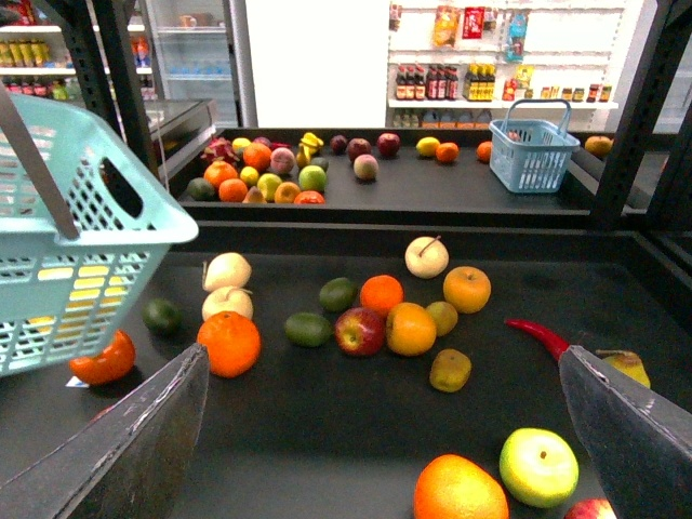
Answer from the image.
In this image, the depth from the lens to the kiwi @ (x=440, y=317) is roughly 29in.
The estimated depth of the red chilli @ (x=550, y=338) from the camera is 28in.
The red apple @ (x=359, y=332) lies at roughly 27in from the camera.
